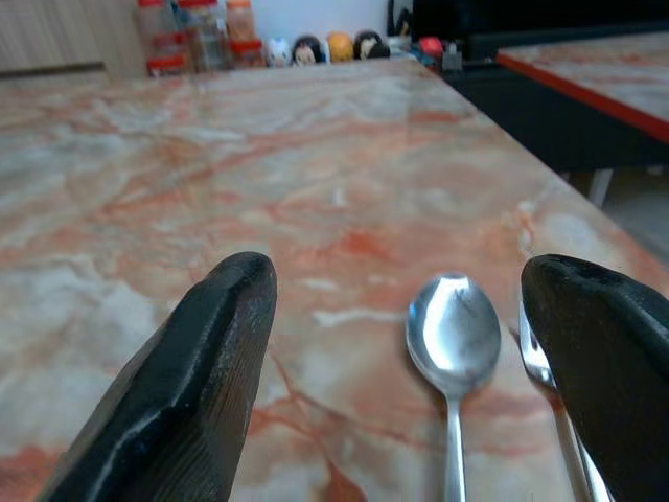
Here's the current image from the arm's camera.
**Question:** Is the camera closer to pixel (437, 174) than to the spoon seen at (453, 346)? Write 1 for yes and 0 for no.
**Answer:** 0

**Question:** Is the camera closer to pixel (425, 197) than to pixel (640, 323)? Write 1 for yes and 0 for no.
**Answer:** 0

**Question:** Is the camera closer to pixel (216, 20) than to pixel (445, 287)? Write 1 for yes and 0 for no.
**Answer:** 0

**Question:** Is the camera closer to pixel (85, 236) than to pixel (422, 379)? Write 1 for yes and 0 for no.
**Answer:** 0

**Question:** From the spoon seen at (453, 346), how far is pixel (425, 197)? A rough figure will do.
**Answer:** 0.17 metres

